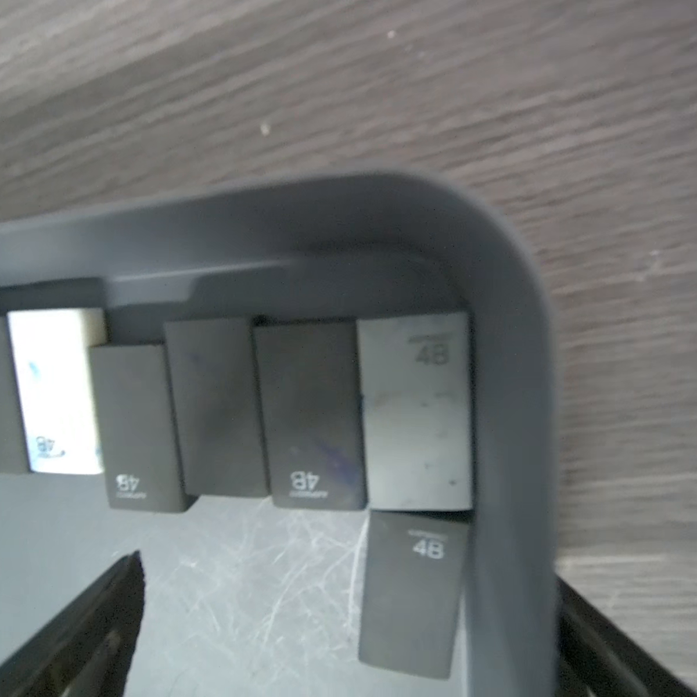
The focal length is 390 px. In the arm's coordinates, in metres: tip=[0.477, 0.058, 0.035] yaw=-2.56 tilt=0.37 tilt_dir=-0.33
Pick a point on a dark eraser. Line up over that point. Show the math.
Dark eraser: at (306, 354)
Spot straight below the gripper: (355, 526)
Offset right in the image ~ -0.011 m
Offset up in the image ~ 0.049 m
Image right, in the arm's axes = (cos(yaw), sin(yaw)) = (cos(-2.56), sin(-2.56)) = (-0.836, -0.549)
Image up, in the arm's axes = (-sin(yaw), cos(yaw)) = (0.549, -0.836)
Move = offset right * image right + offset up * image up = -0.011 * (-0.836, -0.549) + 0.049 * (0.549, -0.836) = (0.036, -0.035) m
Goal = tip + move = (0.477, 0.058) + (0.036, -0.035) = (0.513, 0.023) m
Distance to move = sqrt(0.036**2 + (-0.035)**2) = 0.050 m
Lined up before the move (within 0.02 m)? 0.050 >= 0.02, so no
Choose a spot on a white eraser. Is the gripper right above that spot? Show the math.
White eraser: at (50, 335)
Spot straight below the gripper: (355, 526)
Offset right in the image ~ -0.085 m
Offset up in the image ~ 0.050 m
Image right, in the arm's axes = (cos(yaw), sin(yaw)) = (cos(-2.56), sin(-2.56)) = (-0.836, -0.549)
Image up, in the arm's axes = (-sin(yaw), cos(yaw)) = (0.549, -0.836)
Move = offset right * image right + offset up * image up = -0.085 * (-0.836, -0.549) + 0.050 * (0.549, -0.836) = (0.099, 0.005) m
Goal = tip + move = (0.477, 0.058) + (0.099, 0.005) = (0.576, 0.063) m
Distance to move = sqrt(0.099**2 + 0.005**2) = 0.099 m
Lined up (within 0.02 m)? 0.099 >= 0.02, so no
